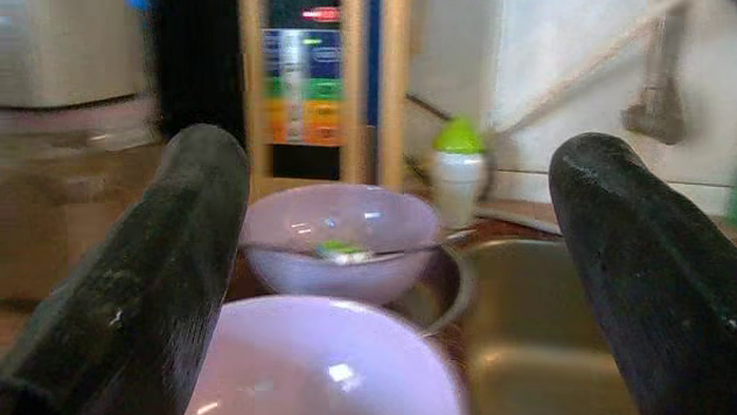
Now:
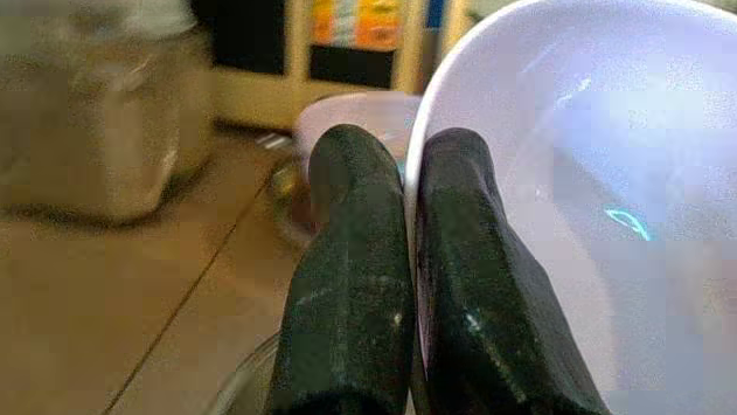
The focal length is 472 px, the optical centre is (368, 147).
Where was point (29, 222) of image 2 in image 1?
[9, 314]
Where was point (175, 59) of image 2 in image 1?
[137, 166]
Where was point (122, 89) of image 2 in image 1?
[86, 195]
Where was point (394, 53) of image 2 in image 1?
[340, 148]
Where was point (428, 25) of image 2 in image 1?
[367, 123]
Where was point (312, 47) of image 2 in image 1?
[271, 145]
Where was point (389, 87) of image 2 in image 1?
[338, 178]
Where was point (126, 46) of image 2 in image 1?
[91, 159]
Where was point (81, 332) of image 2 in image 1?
hidden
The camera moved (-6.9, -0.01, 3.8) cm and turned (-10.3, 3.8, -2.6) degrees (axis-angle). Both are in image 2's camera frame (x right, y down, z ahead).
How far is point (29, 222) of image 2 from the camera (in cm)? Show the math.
Same point in image 1: (9, 314)
Lens distortion: small
Corrected for the turn = (9, 314) rotated by (10.3, -3.8, 2.6) degrees = (-31, 213)
Shift in x = -31 - 29 = -60 px
Pixels from centre = -31 - 368 = -399 px
Depth = (focal length * move right - pixels from centre * move ahead) / shift = (472 * (-6.9) - (-399) * 3.8) / (-60) = (-3256.8 - (-1516.2)) / (-60) = -1740.6 / (-60) = 29.0 cm
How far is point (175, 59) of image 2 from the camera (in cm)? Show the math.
Same point in image 1: (137, 166)
Lens distortion: small
Corrected for the turn = (137, 166) rotated by (10.3, -3.8, 2.6) degrees = (95, 68)
Shift in x = 95 - 175 = -80 px
Pixels from centre = 95 - 368 = -273 px
Depth = (focal length * move right - pixels from centre * move ahead) / shift = (472 * (-6.9) - (-273) * 3.8) / (-80) = (-3256.8 - (-1037.4)) / (-80) = -2219.4 / (-80) = 27.7 cm
